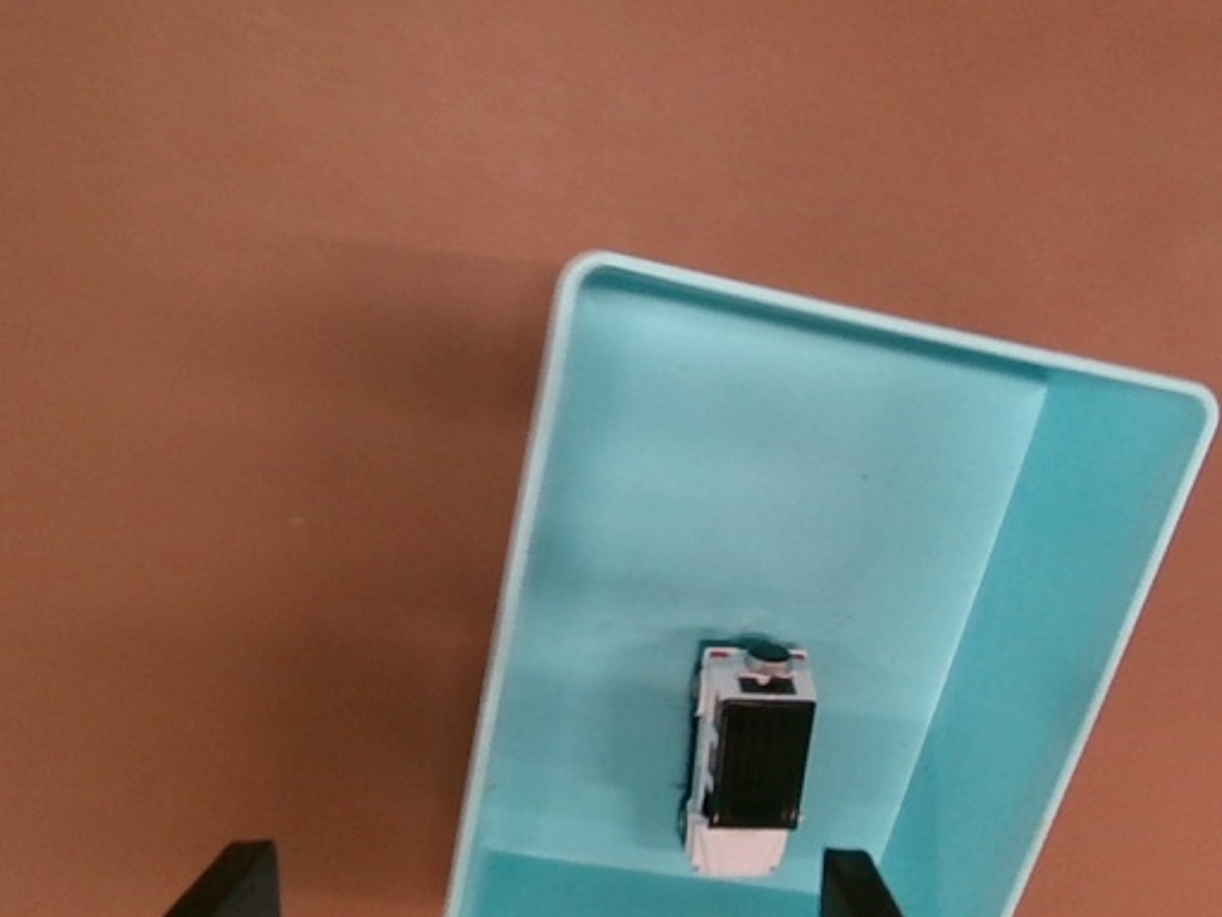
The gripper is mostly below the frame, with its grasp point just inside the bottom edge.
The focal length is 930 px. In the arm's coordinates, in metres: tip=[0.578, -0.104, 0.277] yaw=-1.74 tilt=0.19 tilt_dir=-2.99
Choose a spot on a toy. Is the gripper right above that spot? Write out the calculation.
Toy: pixel (755, 760)
Spot straight below the gripper: (552, 493)
Error right in the image: about 0.088 m
Error up in the image: about -0.116 m
Image right, in the arm's axes = (cos(yaw), sin(yaw)) = (cos(-1.74), sin(-1.74)) = (-0.168, -0.986)
Image up, in the arm's axes = (-sin(yaw), cos(yaw)) = (0.986, -0.168)
Move = error right * image right + error up * image up = 0.088 * (-0.168, -0.986) + (-0.116) * (0.986, -0.168) = (-0.129, -0.067) m
Target = tip + move = (0.578, -0.104) + (-0.129, -0.067) = (0.449, -0.171) m
Distance to move = sqrt((-0.129)^2 + (-0.067)^2) = 0.145 m
Lined up (within 0.02 m)? 0.145 >= 0.02, so no
